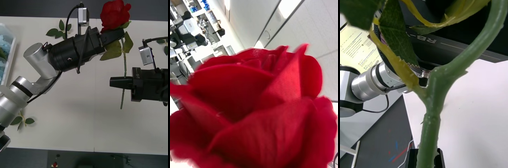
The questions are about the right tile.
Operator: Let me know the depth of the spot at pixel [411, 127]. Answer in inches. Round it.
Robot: Approximately 25 inches.
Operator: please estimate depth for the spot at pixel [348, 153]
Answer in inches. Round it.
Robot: Approximately 113 inches.
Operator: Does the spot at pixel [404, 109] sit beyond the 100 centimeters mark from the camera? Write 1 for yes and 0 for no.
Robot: 1
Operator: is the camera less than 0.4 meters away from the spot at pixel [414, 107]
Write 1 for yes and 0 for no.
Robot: 0
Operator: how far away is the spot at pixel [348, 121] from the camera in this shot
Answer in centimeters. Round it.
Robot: 263 centimeters or so.
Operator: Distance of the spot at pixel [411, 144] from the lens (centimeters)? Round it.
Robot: Around 172 centimeters.
